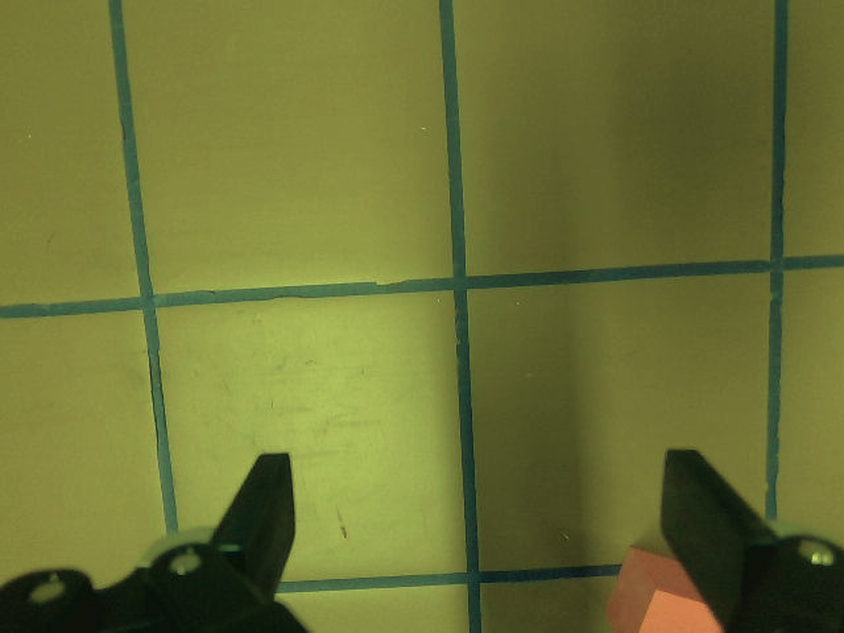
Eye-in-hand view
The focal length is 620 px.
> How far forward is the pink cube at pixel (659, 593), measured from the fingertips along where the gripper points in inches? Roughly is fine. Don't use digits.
Nine inches.
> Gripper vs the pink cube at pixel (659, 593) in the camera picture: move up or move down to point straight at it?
Down.
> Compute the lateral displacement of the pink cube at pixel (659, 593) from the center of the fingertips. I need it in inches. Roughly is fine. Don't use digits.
Six inches right.
